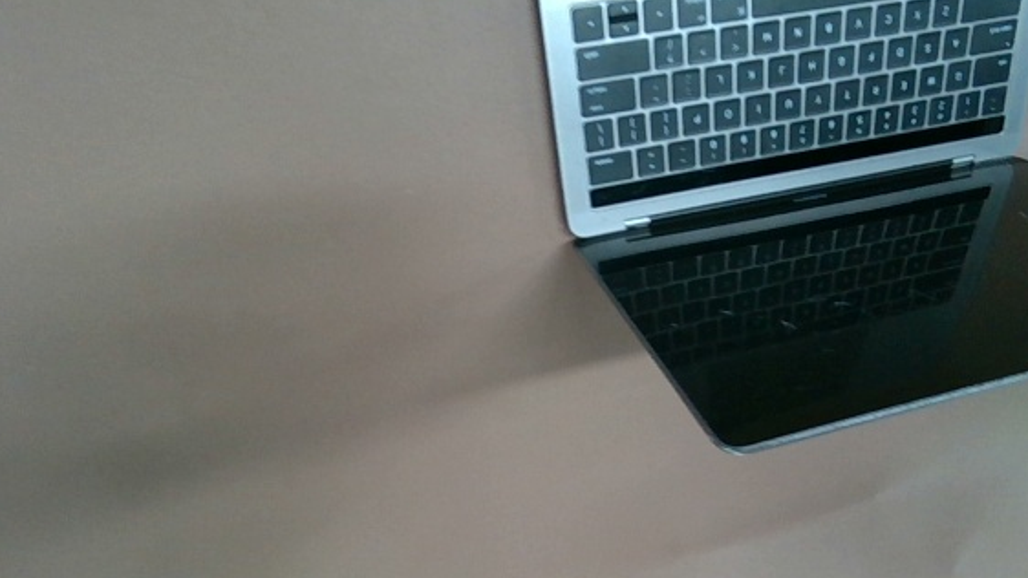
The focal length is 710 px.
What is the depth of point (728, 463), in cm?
51.9
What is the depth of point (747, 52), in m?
0.387
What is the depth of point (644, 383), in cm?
47.2
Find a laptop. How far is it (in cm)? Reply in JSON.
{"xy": [789, 114], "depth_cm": 40.9}
